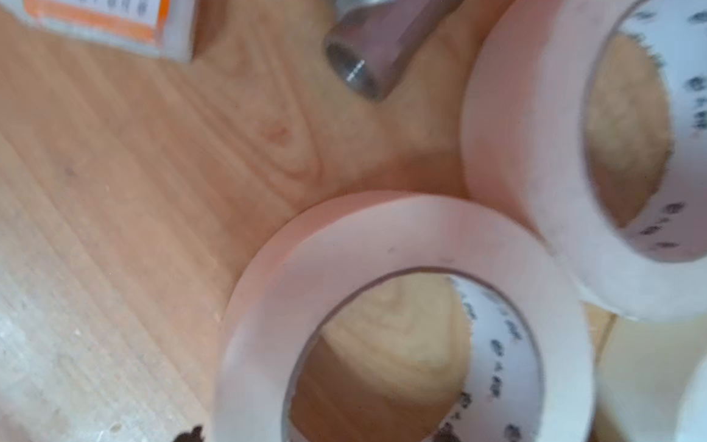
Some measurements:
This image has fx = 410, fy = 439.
- Which object, the spot at pixel 490,170 or the spot at pixel 616,316, has more distance to the camera? Answer in a sentence.
- The spot at pixel 616,316 is more distant.
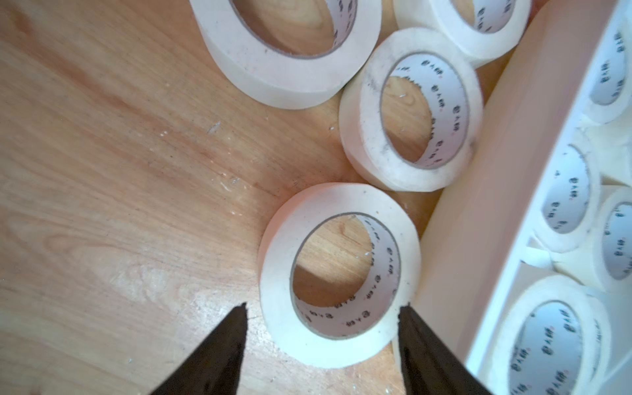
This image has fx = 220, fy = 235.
- Which object, the spot at pixel 347,287 or the spot at pixel 133,222, has more distance to the camera? Answer in a sentence.
- The spot at pixel 347,287 is more distant.
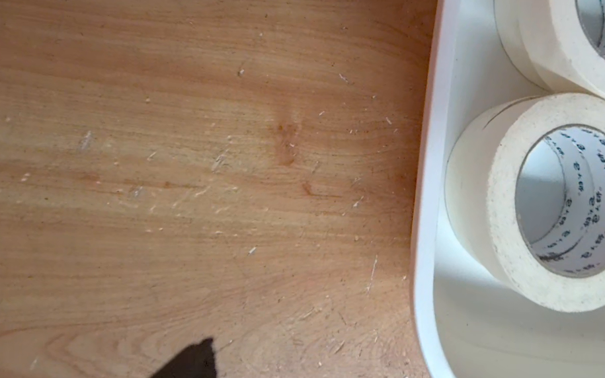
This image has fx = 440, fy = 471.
- Which object, the spot at pixel 509,164 or the spot at pixel 32,268, has more distance to the camera? Answer in a sentence.
- The spot at pixel 32,268 is more distant.
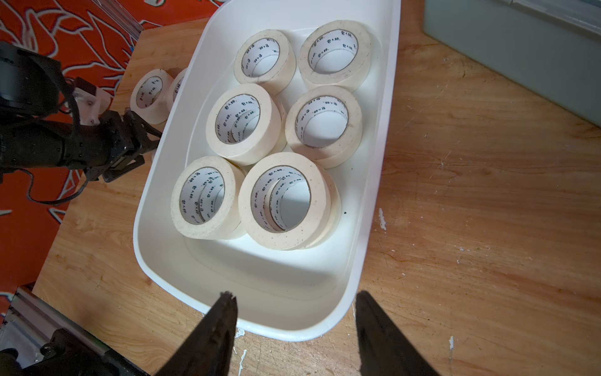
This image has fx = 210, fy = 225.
- Which object, the spot at pixel 221,183 or the spot at pixel 217,287, has more distance to the camera? Answer in a sentence.
- The spot at pixel 221,183 is more distant.
